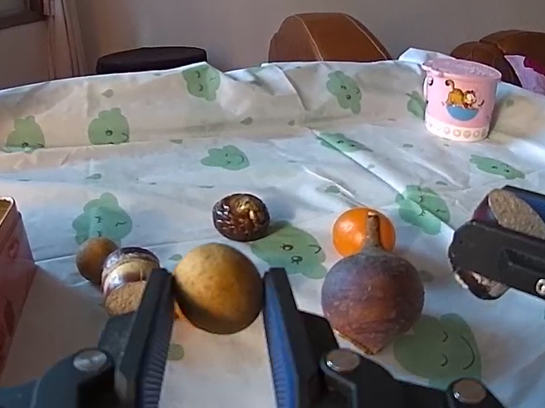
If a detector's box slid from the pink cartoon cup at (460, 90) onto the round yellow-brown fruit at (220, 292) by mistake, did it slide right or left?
left
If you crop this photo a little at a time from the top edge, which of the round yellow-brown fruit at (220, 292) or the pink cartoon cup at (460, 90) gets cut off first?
the pink cartoon cup
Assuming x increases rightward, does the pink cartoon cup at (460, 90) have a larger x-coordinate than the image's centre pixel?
yes
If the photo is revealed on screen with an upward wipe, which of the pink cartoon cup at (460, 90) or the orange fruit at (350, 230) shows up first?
the orange fruit
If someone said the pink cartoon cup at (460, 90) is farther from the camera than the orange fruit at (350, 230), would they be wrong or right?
right
